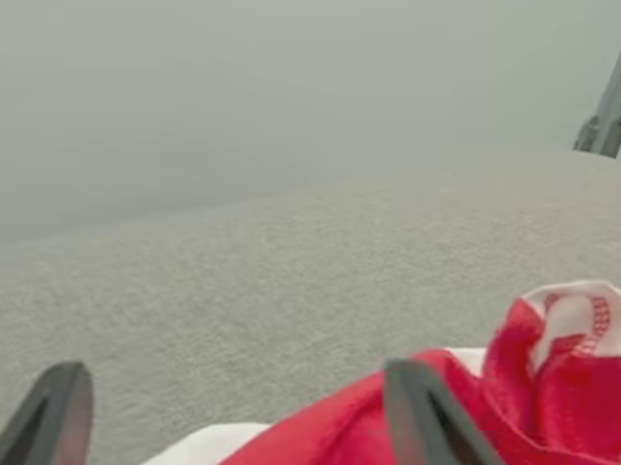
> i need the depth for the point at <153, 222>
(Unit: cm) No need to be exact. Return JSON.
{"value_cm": 38}
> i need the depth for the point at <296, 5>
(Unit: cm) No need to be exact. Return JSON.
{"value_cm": 74}
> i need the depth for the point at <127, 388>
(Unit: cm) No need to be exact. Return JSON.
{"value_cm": 24}
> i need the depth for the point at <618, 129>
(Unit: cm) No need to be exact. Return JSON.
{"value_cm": 121}
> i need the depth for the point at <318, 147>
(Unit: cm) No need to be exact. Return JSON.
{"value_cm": 85}
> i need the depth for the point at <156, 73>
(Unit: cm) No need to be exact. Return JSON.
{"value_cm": 68}
